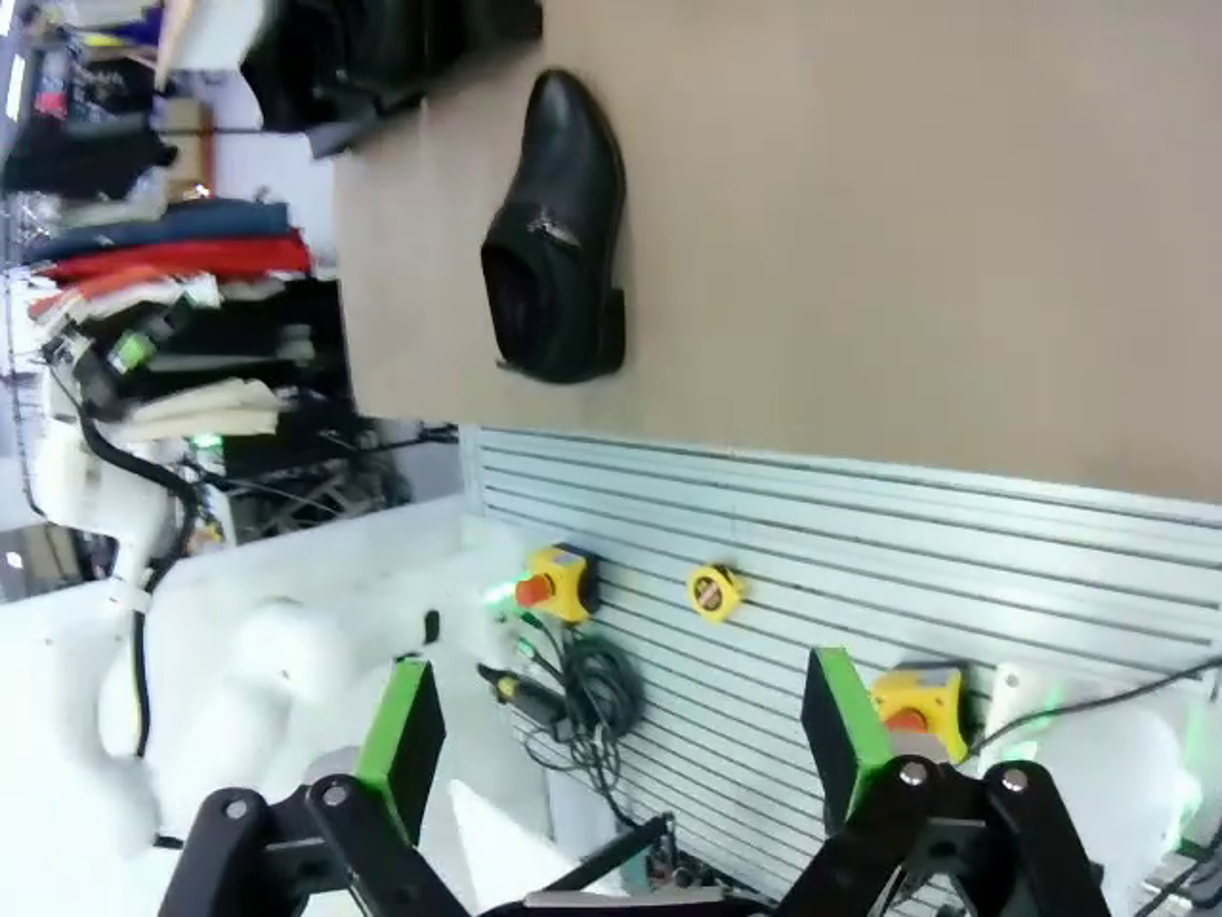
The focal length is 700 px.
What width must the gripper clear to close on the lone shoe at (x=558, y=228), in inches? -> 4.1 inches, roughly.
